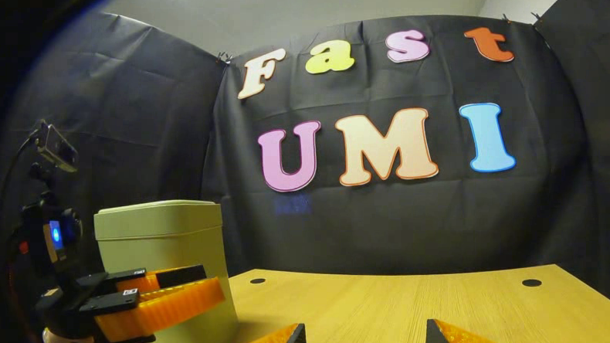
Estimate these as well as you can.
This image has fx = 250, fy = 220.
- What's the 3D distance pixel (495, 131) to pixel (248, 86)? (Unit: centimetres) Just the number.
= 109.4
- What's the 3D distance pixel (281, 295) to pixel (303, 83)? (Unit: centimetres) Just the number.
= 95.6
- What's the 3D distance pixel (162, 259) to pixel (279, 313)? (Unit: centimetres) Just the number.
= 35.2
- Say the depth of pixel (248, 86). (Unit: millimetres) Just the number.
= 1201
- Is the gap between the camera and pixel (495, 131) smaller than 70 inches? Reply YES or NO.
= YES
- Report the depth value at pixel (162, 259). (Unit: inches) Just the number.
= 11.5
